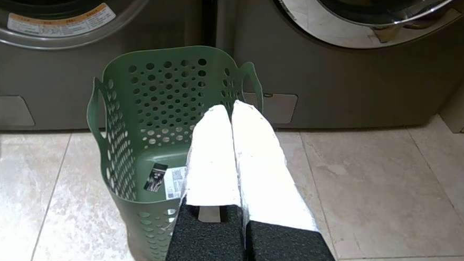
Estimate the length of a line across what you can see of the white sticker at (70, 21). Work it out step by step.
True span ≈ 23.4 cm
Edges: (8, 28), (115, 16)
Span in the image = √((115 - 8)² + (28 - 16)²) = 108 px
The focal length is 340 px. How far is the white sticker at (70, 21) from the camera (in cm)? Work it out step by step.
Depth = focal length · true span / span in the image = 340 · 23.4 / 108 = 73.7 cm
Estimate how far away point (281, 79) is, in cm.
86.6
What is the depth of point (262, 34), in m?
0.775
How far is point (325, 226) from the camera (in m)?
0.811
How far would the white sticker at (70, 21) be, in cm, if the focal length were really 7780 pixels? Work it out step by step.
Depth = focal length · true span / span in the image = 7780 · 23.4 / 108 = 1685.7 cm
